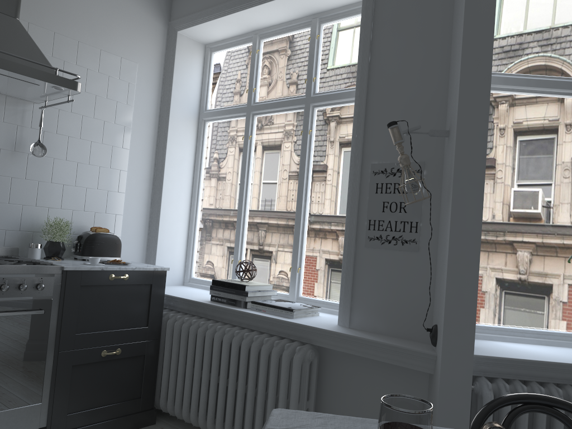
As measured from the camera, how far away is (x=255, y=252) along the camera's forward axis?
3673 mm

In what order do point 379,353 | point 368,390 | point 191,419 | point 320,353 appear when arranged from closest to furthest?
point 379,353 → point 368,390 → point 320,353 → point 191,419

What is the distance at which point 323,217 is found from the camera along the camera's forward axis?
331cm

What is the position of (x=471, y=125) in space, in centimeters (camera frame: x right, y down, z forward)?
(80, -38, 213)

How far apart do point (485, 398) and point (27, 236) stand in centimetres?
283

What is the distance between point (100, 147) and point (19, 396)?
68.4 inches

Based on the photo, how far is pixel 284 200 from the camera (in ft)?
11.6

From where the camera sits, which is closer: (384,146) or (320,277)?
(384,146)

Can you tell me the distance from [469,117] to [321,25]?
1684 mm

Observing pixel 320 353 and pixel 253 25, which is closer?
pixel 320 353

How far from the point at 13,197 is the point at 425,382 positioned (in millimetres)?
2675

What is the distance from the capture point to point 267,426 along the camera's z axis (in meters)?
1.17

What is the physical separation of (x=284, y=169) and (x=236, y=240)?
2.18 ft

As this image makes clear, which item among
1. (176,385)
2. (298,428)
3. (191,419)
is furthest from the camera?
(176,385)

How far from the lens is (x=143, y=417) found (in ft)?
10.5

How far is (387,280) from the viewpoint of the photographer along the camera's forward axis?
259 cm

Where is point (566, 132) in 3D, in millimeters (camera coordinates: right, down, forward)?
(1558, -454, 2750)

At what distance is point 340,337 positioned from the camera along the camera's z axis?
256 centimetres

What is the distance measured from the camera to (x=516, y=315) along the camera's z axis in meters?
2.71

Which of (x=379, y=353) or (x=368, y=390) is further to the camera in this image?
(x=368, y=390)

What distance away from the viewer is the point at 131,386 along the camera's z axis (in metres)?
3.14

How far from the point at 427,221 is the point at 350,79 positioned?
1256 millimetres

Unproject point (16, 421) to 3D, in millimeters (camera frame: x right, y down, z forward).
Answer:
(-1418, 1089, 2606)
